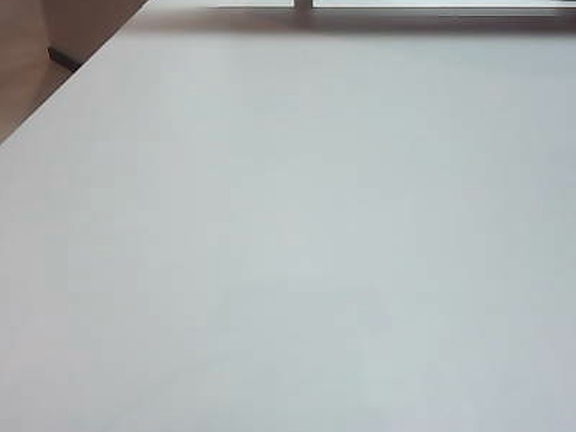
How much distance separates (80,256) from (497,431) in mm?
244

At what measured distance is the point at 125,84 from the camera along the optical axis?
612mm

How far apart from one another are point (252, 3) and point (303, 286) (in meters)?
0.575

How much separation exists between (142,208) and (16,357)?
13.8cm

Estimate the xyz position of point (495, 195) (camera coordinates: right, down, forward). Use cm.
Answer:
(13.4, -1.3, 42.3)

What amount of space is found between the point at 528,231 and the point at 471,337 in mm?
104

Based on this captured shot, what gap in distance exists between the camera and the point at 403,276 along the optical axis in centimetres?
35.5

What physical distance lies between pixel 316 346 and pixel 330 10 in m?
0.577

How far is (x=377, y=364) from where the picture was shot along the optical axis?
0.301 meters

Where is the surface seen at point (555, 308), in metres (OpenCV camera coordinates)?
(0.134, 0.047, 0.330)

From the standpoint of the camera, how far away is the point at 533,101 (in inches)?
21.63

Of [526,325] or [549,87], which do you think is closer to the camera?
[526,325]

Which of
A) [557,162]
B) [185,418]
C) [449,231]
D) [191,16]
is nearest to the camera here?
[185,418]

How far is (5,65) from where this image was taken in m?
2.945

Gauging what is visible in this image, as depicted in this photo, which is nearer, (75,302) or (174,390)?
(174,390)

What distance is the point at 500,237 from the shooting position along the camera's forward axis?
0.385m

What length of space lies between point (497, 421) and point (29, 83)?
282.3 cm

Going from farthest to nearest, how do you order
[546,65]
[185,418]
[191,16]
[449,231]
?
[191,16], [546,65], [449,231], [185,418]

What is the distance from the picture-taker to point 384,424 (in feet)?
0.893

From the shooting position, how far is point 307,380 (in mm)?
294

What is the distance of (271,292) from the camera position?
13.71 inches

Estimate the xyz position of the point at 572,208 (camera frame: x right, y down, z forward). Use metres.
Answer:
(0.176, -0.004, 0.408)

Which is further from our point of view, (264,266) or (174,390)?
(264,266)
